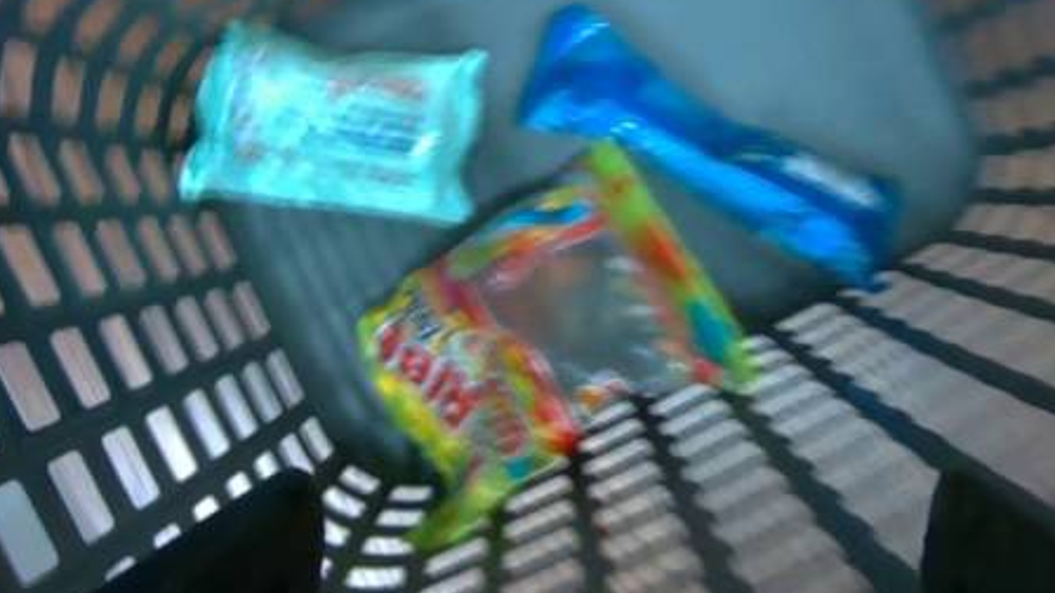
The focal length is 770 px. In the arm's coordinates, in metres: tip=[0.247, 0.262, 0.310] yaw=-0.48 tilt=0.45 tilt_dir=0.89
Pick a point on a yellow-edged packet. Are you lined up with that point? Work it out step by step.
Yellow-edged packet: pixel (540, 325)
Where the gripper would land: (557, 309)
Error right in the picture ≈ -0.008 m
Error up in the picture ≈ -0.008 m
Picture right, in the arm's axes = (cos(yaw), sin(yaw)) = (cos(-0.48), sin(-0.48)) = (0.887, -0.462)
Picture up, in the arm's axes = (-sin(yaw), cos(yaw)) = (0.462, 0.887)
Move = error right * picture right + error up * picture up = -0.008 * (0.887, -0.462) + (-0.008) * (0.462, 0.887) = (-0.011, -0.003) m
Goal = tip + move = (0.247, 0.262) + (-0.011, -0.003) = (0.236, 0.259) m
Length of the move = sqrt((-0.011)^2 + (-0.003)^2) = 0.011 m
Lined up (within 0.02 m)? 0.011 < 0.02, so yes
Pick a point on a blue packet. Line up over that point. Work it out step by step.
Blue packet: pixel (717, 170)
Where the gripper would land: (557, 309)
Error right in the picture ≈ 0.075 m
Error up in the picture ≈ 0.065 m
Picture right, in the arm's axes = (cos(yaw), sin(yaw)) = (cos(-0.48), sin(-0.48)) = (0.887, -0.462)
Picture up, in the arm's axes = (-sin(yaw), cos(yaw)) = (0.462, 0.887)
Move = error right * picture right + error up * picture up = 0.075 * (0.887, -0.462) + 0.065 * (0.462, 0.887) = (0.097, 0.023) m
Goal = tip + move = (0.247, 0.262) + (0.097, 0.023) = (0.344, 0.285) m
Length of the move = sqrt(0.097^2 + 0.023^2) = 0.100 m
Already lined up (within 0.02 m)? 0.100 >= 0.02, so no
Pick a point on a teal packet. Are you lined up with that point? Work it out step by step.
Teal packet: pixel (330, 116)
Where the gripper would land: (557, 309)
Error right in the picture ≈ -0.103 m
Error up in the picture ≈ 0.087 m
Picture right, in the arm's axes = (cos(yaw), sin(yaw)) = (cos(-0.48), sin(-0.48)) = (0.887, -0.462)
Picture up, in the arm's axes = (-sin(yaw), cos(yaw)) = (0.462, 0.887)
Move = error right * picture right + error up * picture up = -0.103 * (0.887, -0.462) + 0.087 * (0.462, 0.887) = (-0.051, 0.125) m
Goal = tip + move = (0.247, 0.262) + (-0.051, 0.125) = (0.196, 0.387) m
Length of the move = sqrt((-0.051)^2 + 0.125^2) = 0.135 m
Lined up (within 0.02 m)? 0.135 >= 0.02, so no
